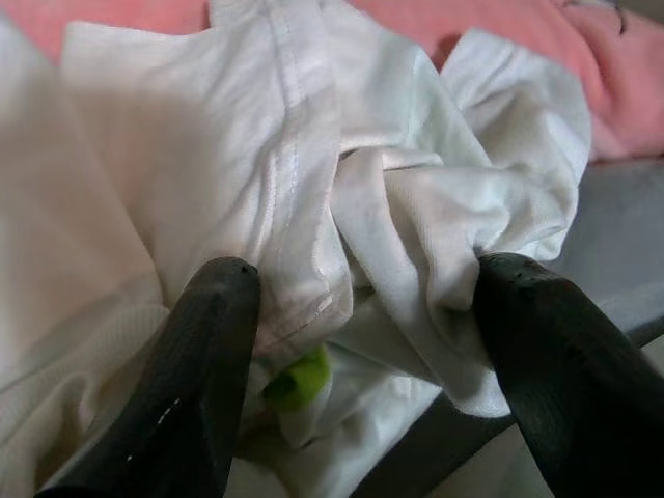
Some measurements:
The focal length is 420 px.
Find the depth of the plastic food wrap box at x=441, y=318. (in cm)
not in view
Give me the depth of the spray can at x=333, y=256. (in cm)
not in the image
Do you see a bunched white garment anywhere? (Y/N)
Y
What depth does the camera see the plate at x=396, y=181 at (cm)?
not visible
